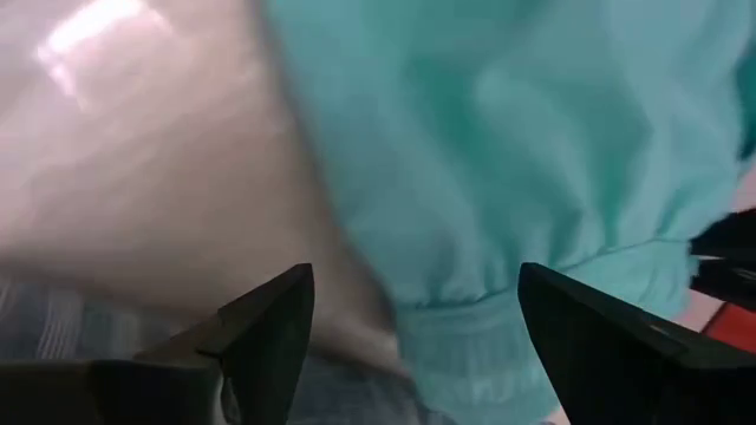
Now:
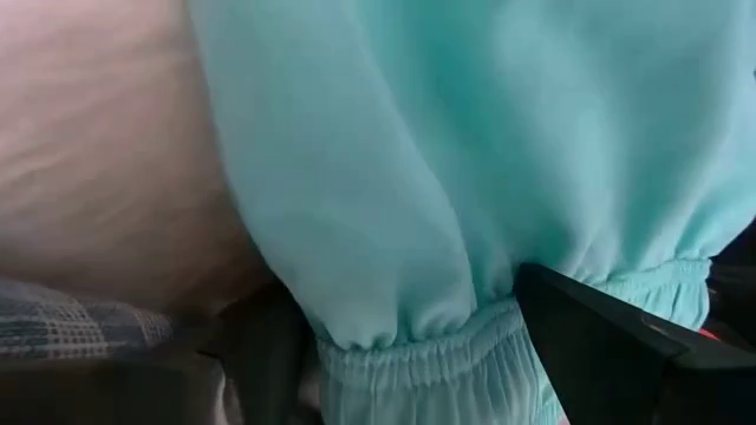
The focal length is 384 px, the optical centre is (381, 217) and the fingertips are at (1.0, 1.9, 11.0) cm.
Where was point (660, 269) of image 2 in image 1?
[642, 247]
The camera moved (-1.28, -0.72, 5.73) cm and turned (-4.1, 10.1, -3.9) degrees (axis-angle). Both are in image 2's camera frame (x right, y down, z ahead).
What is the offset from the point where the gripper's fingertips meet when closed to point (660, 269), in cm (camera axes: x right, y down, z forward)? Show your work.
Match in image 1: (642, 247)
Lens distortion: small
With the camera's turn undone = (642, 247) rotated by (4.1, -10.1, 3.9) degrees = (551, 232)
Shift in x = 551 − 660 = -109 px
Pixels from centre = 551 − 381 = 170 px
Depth = (focal length × move right − pixels from centre × move ahead) / shift = (384 × (-1.28) − 170 × 5.73) / (-109) = (-491.52 − 974.1) / (-109) = -1465.62 / (-109) = 13.4 cm
Right of the camera ≈ 9.9 cm
Down from the camera ≈ 1.9 cm
From the fingertips = (right, down, depth) − fingertips = (9.9, 1.9, 13.4) − (1.0, 1.9, 11.0) = (8.9, 0.0, 2.4) cm
Between the fingers? no
